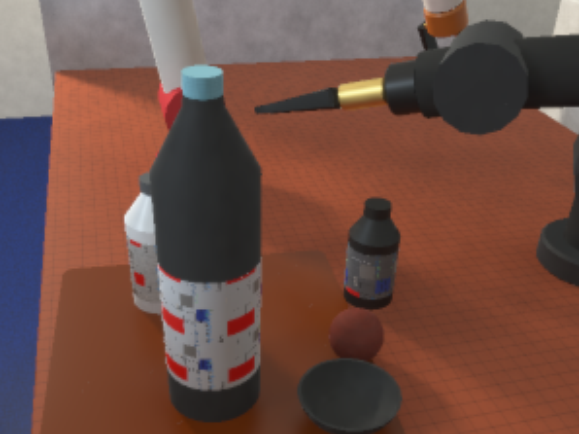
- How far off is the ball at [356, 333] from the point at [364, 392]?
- about 57 millimeters
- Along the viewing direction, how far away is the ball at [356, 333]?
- about 664 millimeters
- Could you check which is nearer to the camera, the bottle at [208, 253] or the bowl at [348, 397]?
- the bottle
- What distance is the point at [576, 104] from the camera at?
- about 763 millimeters
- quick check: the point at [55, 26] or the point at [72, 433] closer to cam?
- the point at [72, 433]
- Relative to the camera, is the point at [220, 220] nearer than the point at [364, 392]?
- yes
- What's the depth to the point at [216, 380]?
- about 593 millimeters
